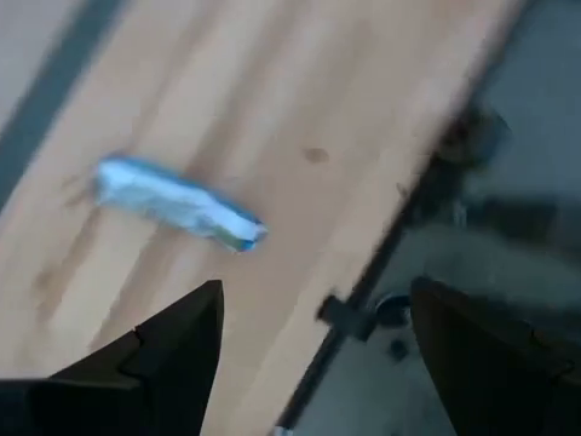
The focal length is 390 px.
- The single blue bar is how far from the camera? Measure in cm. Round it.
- approx. 30 centimetres
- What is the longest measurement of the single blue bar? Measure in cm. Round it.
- approx. 13 centimetres
